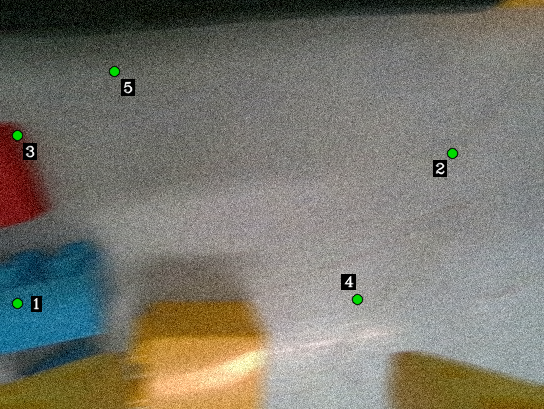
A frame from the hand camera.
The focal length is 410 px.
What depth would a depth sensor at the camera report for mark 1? 0.113 meters from the camera.
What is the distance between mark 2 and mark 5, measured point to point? I get 0.138 meters.
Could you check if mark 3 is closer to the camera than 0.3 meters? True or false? True
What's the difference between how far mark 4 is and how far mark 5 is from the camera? It's 0.034 meters farther away.
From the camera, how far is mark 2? The camera is 0.177 meters from mark 2.
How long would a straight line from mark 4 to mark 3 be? It comes to 0.144 meters.
